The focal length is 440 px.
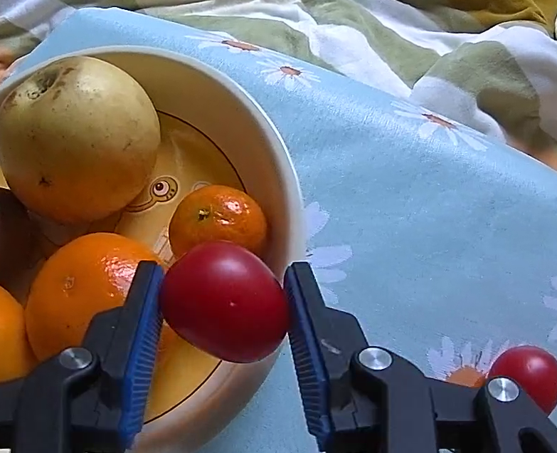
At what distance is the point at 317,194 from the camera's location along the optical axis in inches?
7.75

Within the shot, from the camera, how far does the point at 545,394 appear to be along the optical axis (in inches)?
5.29

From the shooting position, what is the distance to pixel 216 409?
13.2 cm

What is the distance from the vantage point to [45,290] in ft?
0.427

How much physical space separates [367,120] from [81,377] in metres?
0.179

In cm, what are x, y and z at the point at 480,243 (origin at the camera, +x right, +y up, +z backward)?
(9.1, -1.0, -18.3)

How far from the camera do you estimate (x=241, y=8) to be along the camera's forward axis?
1.622ft

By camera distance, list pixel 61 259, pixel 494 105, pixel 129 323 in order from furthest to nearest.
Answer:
1. pixel 494 105
2. pixel 61 259
3. pixel 129 323

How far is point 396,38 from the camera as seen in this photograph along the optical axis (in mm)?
456

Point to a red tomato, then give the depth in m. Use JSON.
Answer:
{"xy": [225, 310], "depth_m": 0.104}

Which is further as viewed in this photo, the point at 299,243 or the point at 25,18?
the point at 25,18

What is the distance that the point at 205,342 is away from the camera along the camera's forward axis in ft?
0.355

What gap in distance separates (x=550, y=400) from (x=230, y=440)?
0.126 meters

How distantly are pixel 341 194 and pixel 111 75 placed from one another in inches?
4.39

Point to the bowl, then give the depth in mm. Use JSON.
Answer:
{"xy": [277, 172], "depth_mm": 162}

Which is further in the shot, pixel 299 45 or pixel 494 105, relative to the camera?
pixel 299 45

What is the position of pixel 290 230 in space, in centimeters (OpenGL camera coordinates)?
(0.4, -0.1, -15.2)

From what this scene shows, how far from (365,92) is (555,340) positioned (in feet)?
0.525

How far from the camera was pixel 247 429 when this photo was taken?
16.0 cm
